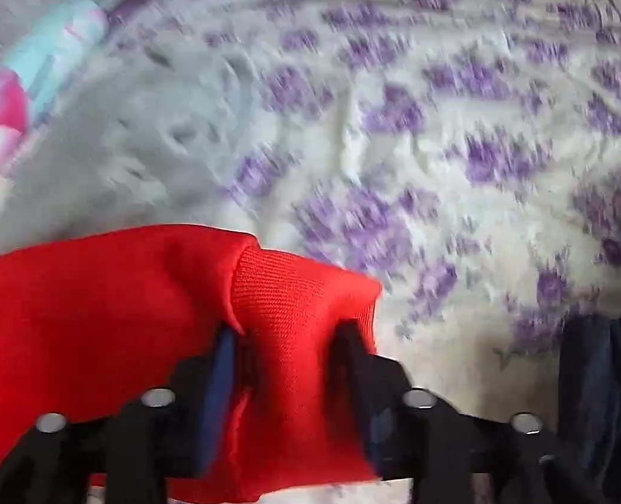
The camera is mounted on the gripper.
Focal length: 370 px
What's the distance between the surface at column 392, row 497 and the surface at column 226, row 398? Answer: 8.4 cm
What is the depth value of the surface at column 408, row 133? Answer: 20.9 cm
Figure out whether the surface at column 172, row 36 or the surface at column 355, row 75 is nearer the camera. Answer: the surface at column 355, row 75
Looking at this photo, would you say the surface at column 226, row 398 is nearer to the camera than the surface at column 392, row 497? Answer: yes
Estimate how far from the lens the surface at column 445, row 46 is. Answer: 24.8 cm
